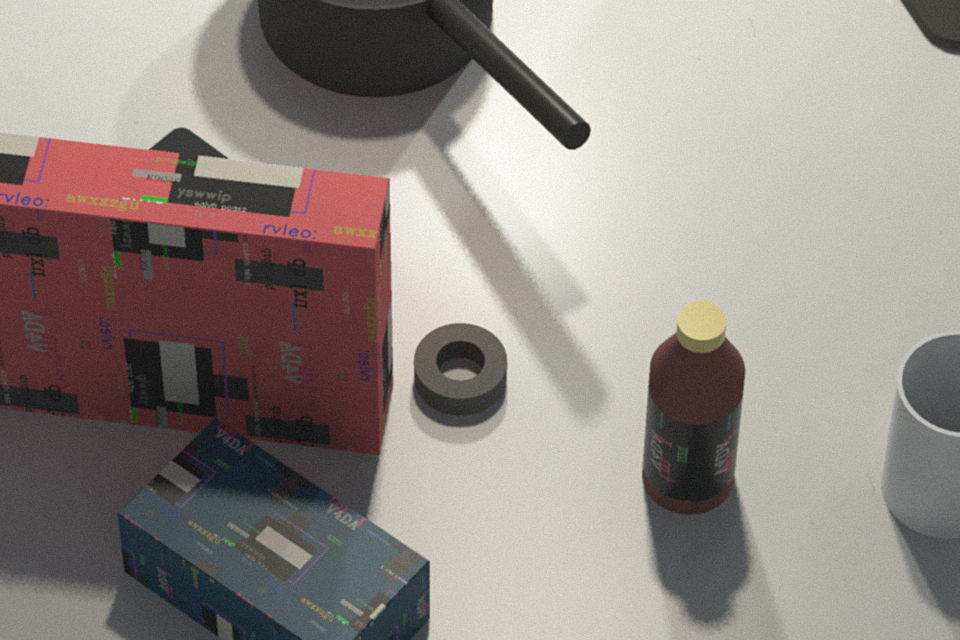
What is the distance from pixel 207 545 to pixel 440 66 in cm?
45.3

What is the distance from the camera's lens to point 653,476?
2469 millimetres

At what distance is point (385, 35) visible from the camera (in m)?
2.634

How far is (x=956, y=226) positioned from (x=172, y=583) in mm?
598

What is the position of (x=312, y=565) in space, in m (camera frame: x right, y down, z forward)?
(-0.102, 0.150, 2.377)

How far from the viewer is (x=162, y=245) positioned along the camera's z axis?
2361 mm

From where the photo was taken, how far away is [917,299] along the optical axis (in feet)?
8.487

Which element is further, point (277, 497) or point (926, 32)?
point (926, 32)

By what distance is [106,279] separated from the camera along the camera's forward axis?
2397mm

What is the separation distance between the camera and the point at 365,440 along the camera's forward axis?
8.190ft

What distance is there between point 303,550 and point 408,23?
42.4 cm

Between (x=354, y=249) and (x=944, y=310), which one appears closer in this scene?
(x=354, y=249)

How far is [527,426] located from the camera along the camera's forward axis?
2523mm

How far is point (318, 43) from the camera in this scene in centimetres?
265.3

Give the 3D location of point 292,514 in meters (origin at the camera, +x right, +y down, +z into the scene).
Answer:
(-0.116, 0.120, 2.399)

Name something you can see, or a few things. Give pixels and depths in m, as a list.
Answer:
- bottle [693,413]: 2.393 m

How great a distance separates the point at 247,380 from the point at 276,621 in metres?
0.182
